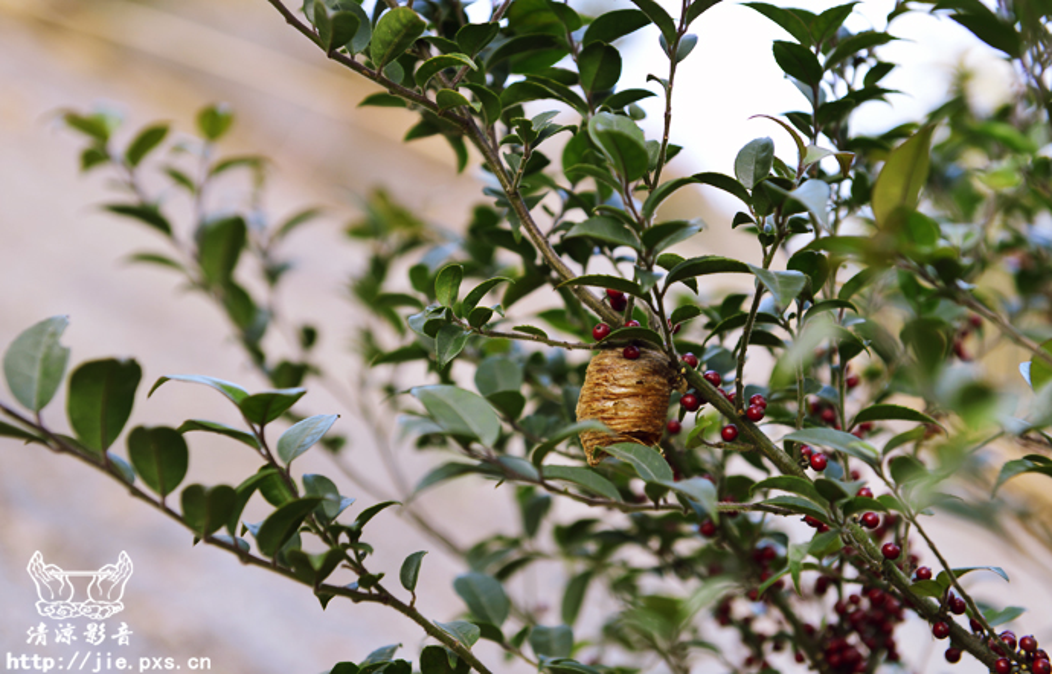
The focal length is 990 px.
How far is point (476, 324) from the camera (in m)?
0.28
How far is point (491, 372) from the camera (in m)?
0.33
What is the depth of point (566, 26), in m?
0.31
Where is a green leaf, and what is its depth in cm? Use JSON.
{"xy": [903, 176], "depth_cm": 23.0}
